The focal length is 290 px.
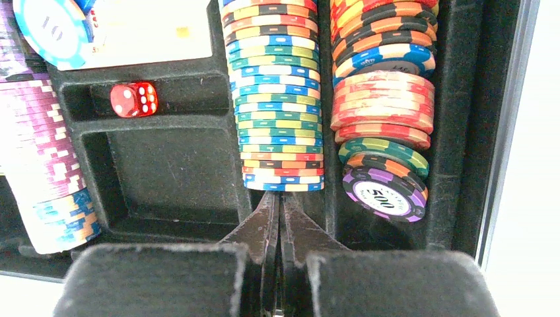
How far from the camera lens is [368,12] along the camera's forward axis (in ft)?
0.317

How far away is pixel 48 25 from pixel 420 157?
0.181 metres

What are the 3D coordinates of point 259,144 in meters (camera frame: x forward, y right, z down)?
(0.119, -0.009, -0.006)

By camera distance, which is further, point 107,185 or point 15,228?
point 15,228

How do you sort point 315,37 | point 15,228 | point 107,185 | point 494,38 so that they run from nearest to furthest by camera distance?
1. point 494,38
2. point 315,37
3. point 107,185
4. point 15,228

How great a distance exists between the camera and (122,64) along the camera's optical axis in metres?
0.144

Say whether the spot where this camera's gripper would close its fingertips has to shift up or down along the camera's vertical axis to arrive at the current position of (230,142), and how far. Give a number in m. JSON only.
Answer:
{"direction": "up", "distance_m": 0.025}

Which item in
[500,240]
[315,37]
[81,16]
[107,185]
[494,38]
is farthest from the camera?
[107,185]

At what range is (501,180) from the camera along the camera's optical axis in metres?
0.097

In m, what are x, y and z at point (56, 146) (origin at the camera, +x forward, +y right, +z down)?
(0.161, -0.130, -0.007)

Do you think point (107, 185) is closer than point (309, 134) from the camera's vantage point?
No

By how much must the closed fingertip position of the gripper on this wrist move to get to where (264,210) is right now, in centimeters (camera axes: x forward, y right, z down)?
(-4.3, -0.5, 0.2)

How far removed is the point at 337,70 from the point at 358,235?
0.095 metres

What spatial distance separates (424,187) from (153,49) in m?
0.139

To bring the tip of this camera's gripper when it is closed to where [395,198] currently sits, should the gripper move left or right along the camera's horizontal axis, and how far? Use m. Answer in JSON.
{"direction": "right", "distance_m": 0.052}

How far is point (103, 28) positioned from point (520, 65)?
17.0 cm

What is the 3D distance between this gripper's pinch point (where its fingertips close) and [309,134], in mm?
42

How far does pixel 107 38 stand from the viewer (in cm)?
13.8

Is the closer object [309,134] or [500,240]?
[309,134]

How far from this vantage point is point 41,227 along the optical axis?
6.59 inches

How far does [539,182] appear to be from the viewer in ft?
0.459

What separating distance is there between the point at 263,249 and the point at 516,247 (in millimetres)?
158

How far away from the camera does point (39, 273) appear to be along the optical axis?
0.181m

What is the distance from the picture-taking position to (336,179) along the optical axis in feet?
0.450

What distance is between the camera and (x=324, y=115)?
12.6 cm

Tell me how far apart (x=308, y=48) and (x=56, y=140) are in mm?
152

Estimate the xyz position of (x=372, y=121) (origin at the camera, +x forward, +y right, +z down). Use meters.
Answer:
(0.107, 0.034, -0.014)
